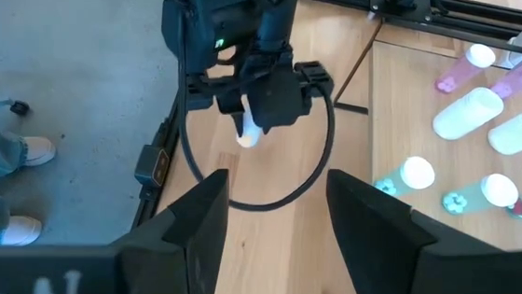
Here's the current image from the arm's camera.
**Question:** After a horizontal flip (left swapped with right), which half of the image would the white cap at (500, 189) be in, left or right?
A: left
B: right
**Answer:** A

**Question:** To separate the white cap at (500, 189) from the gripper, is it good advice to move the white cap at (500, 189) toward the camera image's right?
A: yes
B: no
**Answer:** A

